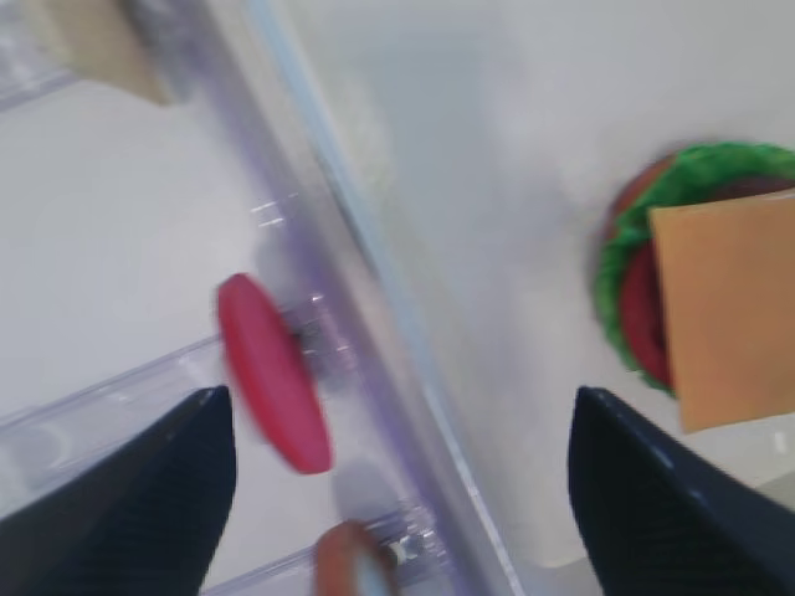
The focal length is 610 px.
The gripper needs to line up with the cheese; what side-to-side move does that take? I need it in inches. -> Best guess: 4.7 inches to the right.
How far forward along the gripper's axis does the red tomato slice sit relative to the gripper's fingertips? I need it in inches. -> 3.3 inches.
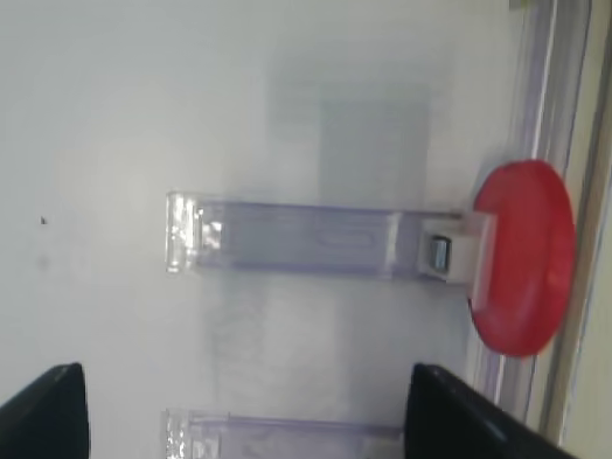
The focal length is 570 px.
The gripper needs to line up with the red tomato slice located at (523, 258); what side-to-side move does that take? I need it in inches. -> Best guess: 4.4 inches to the right.
How far forward along the gripper's axis does the red tomato slice located at (523, 258) sit relative to the gripper's fingertips? I need it in inches. -> 4.2 inches.
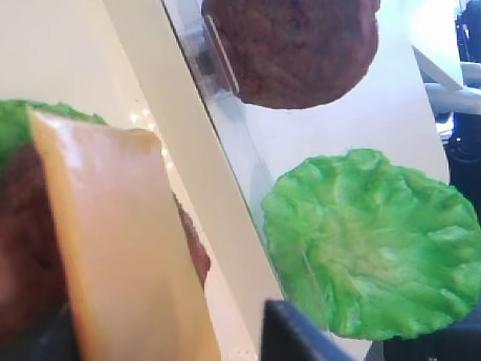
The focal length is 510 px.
The gripper needs to line up with the meat patty located at (292, 30); what side-to-side move does that take? I need it in inches. -> Best guess: 2.4 inches to the right.
How far forward along the gripper's axis does the meat patty located at (292, 30) sit relative to the gripper's fingertips? I need it in inches. -> 6.2 inches.
